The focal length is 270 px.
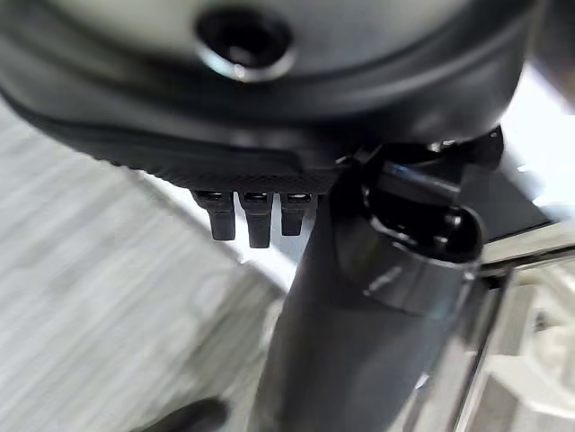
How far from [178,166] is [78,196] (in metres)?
0.665

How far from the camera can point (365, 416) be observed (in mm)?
97

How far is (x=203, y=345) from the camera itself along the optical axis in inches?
22.19

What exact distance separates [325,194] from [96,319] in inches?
24.50

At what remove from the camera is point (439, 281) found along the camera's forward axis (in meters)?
0.070

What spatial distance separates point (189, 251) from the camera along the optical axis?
23.54 inches

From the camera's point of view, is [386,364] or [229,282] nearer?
[386,364]

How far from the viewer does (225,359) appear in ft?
1.862

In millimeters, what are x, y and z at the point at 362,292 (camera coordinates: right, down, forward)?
(19, 19, 80)

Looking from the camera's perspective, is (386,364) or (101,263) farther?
(101,263)

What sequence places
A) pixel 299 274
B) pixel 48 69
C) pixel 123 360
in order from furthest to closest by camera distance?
pixel 123 360, pixel 299 274, pixel 48 69

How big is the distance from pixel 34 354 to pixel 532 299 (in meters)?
1.069

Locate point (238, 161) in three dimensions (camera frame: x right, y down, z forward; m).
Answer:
(-0.016, -0.017, 0.069)

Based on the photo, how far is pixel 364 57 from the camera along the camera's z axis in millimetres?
46

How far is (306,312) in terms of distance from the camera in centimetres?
10.0

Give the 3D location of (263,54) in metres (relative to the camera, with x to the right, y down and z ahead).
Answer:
(-0.006, -0.030, 0.048)

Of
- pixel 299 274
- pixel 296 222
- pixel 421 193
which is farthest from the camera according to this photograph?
pixel 296 222

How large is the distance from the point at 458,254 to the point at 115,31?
0.274 feet

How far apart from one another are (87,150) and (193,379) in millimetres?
603

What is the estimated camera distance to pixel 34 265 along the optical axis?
0.525 m

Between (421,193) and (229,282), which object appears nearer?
(421,193)

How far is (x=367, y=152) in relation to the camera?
7.8cm

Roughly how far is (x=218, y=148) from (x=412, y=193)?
54 mm
